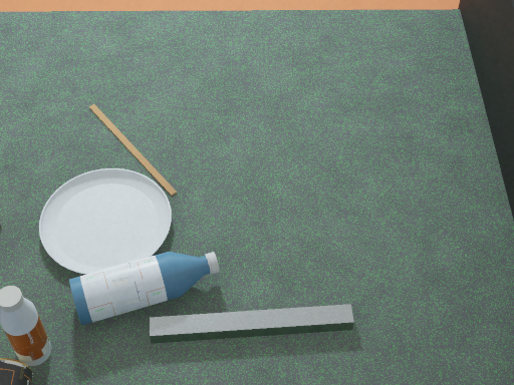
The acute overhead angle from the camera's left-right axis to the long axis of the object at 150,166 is 51 deg.
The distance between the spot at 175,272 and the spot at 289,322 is 0.170 meters.
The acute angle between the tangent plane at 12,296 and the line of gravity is 90 deg.
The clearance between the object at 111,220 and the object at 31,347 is 0.100 meters.
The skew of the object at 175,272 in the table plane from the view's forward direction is 71 deg.
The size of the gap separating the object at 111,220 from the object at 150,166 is 0.015 meters.
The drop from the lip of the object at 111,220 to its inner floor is 0.012 meters.
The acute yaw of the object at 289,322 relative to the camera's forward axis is 85 deg.
